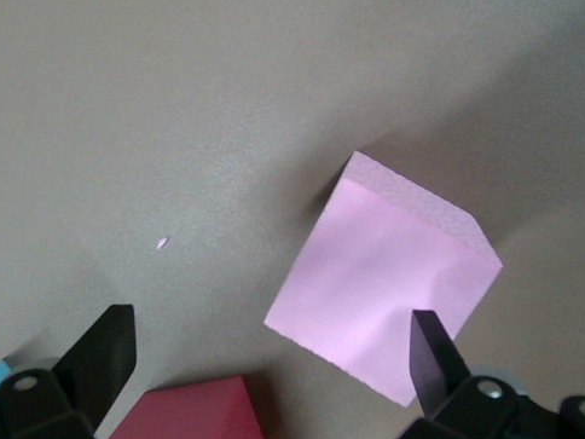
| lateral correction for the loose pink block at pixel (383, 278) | right |
